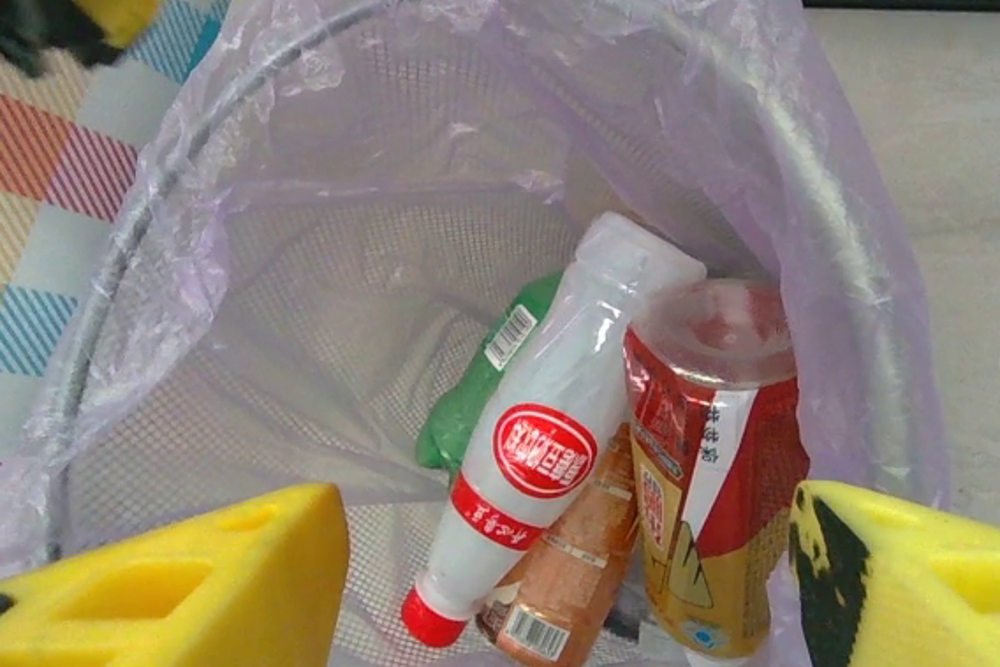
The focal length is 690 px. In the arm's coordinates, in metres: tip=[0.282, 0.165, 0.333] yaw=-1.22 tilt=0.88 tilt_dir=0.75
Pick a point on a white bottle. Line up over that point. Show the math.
White bottle: pixel (557, 405)
Where the gripper would land: (770, 502)
Offset right in the image: about -0.079 m
Offset up in the image: about 0.037 m
Image right, in the arm's axes = (cos(yaw), sin(yaw)) = (cos(-1.22), sin(-1.22)) = (0.344, -0.939)
Image up, in the arm's axes = (-sin(yaw), cos(yaw)) = (0.939, 0.344)
Move = offset right * image right + offset up * image up = -0.079 * (0.344, -0.939) + 0.037 * (0.939, 0.344) = (0.008, 0.087) m
Target = tip + move = (0.282, 0.165) + (0.008, 0.087) = (0.290, 0.252) m
Distance to move = sqrt(0.008^2 + 0.087^2) = 0.087 m
Already lined up (within 0.02 m)? 0.087 >= 0.02, so no
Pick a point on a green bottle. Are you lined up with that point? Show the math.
Green bottle: pixel (444, 439)
Where the gripper would land: (770, 502)
Offset right in the image: about -0.165 m
Offset up in the image: about 0.030 m
Image right, in the arm's axes = (cos(yaw), sin(yaw)) = (cos(-1.22), sin(-1.22)) = (0.344, -0.939)
Image up, in the arm's axes = (-sin(yaw), cos(yaw)) = (0.939, 0.344)
Move = offset right * image right + offset up * image up = -0.165 * (0.344, -0.939) + 0.030 * (0.939, 0.344) = (-0.029, 0.165) m
Target = tip + move = (0.282, 0.165) + (-0.029, 0.165) = (0.253, 0.330) m
Distance to move = sqrt((-0.029)^2 + 0.165^2) = 0.168 m
Lined up (within 0.02 m)? 0.168 >= 0.02, so no
